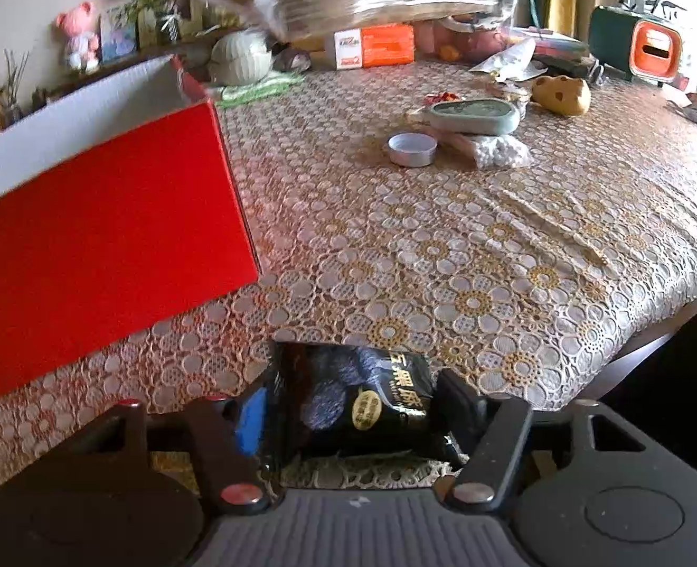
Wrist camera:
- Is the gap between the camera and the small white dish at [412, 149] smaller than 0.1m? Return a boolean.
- False
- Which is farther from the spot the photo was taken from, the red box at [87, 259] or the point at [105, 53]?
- The point at [105, 53]
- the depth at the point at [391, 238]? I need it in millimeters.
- 240mm
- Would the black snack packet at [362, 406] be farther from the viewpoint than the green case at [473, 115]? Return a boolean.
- False
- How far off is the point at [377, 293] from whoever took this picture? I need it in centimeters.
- 20.8cm
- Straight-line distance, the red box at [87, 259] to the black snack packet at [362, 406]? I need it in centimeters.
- 13.9cm
